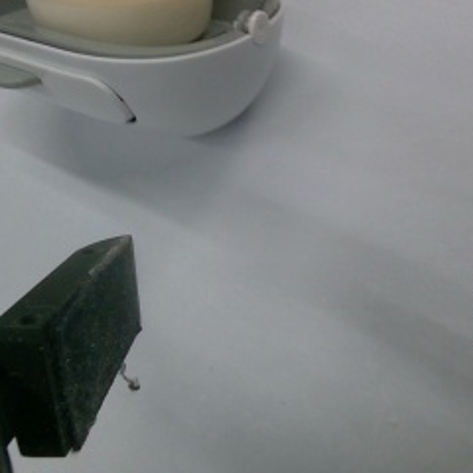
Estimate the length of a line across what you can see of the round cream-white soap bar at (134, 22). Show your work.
True span ≈ 6.1 cm
Opposite edges: (38, 22), (207, 22)
Span in pixels = 207 - 38 = 169 px
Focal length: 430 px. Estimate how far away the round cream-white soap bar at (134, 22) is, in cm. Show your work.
Distance = focal length · true span / span in pixels = 430 · 6.1 / 169 = 15.5 cm
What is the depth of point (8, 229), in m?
0.192
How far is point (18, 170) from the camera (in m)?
0.204
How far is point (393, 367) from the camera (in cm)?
13.4
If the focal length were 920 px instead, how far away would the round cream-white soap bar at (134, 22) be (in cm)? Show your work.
Distance = focal length · true span / span in pixels = 920 · 6.1 / 169 = 33.2 cm
